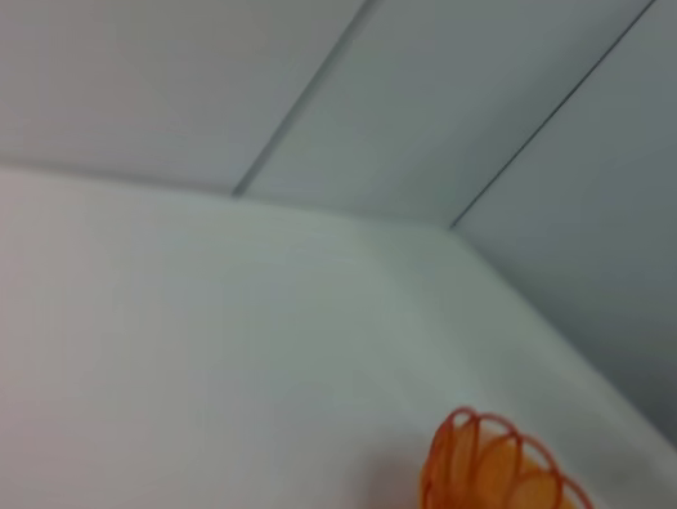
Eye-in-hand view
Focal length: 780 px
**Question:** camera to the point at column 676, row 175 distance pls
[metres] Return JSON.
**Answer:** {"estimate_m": 0.84}

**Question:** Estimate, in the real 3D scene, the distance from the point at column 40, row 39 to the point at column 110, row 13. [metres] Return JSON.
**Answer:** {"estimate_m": 0.04}

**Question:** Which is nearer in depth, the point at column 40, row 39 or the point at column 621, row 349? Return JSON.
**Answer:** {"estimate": "point at column 40, row 39"}

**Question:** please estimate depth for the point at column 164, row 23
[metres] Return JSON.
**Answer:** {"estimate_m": 0.45}

